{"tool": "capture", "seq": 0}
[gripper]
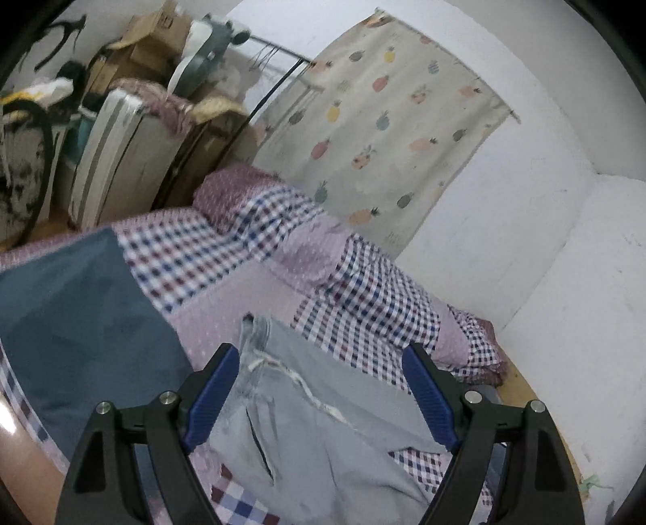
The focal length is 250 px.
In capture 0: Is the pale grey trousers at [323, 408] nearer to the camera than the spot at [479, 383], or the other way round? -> the pale grey trousers at [323, 408]
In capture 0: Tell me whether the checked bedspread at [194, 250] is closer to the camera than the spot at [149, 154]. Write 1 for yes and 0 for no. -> 1
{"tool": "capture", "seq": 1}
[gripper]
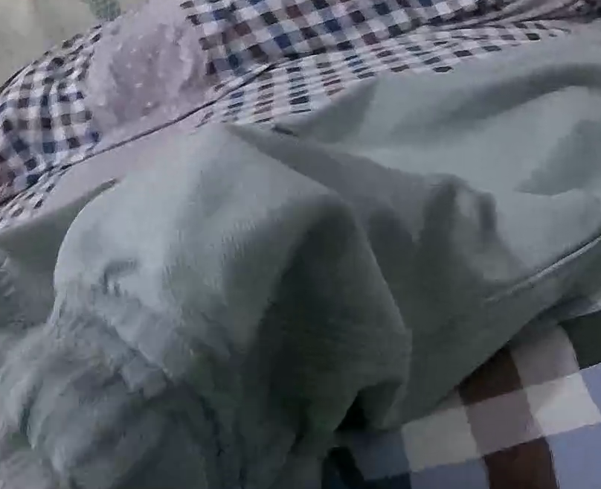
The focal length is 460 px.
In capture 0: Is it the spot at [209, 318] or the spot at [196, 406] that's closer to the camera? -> the spot at [196, 406]
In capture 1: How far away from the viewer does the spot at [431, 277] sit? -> 14.8 centimetres
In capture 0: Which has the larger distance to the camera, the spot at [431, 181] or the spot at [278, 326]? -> the spot at [431, 181]
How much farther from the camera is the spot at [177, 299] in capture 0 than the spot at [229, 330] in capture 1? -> 40.2 centimetres
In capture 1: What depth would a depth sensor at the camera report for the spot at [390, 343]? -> 11.7 centimetres
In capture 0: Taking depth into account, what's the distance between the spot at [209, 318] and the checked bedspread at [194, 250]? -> 25.5 centimetres
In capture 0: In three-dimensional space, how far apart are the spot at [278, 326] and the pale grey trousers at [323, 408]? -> 25.7 centimetres
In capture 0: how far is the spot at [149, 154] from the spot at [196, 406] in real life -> 114.3 centimetres
